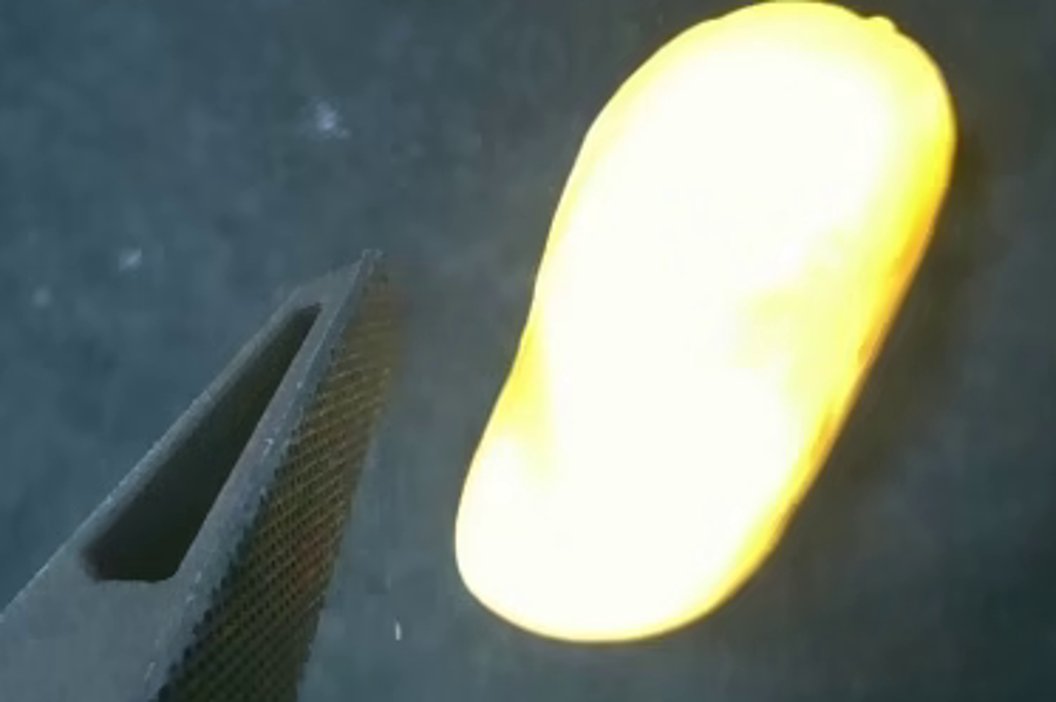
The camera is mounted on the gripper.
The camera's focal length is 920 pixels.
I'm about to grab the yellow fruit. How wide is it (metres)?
Around 0.054 m.
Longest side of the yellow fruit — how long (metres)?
Around 0.110 m.
